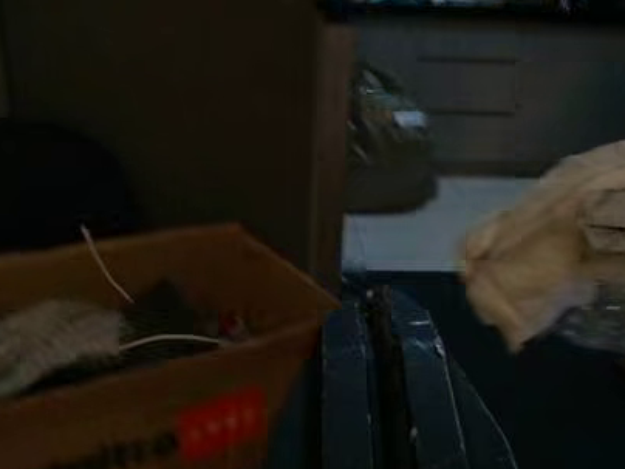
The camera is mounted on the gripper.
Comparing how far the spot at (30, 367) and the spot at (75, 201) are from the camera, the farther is the spot at (75, 201).
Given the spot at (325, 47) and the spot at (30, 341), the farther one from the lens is the spot at (325, 47).
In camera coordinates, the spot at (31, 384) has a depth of 0.55 meters.
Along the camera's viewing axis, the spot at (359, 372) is 0.08 meters out.
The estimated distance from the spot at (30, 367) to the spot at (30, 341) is 0.03 meters.
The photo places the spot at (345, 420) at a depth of 0.08 meters.
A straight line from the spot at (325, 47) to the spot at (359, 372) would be 0.85 meters long.
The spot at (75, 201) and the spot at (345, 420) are 0.84 meters apart.
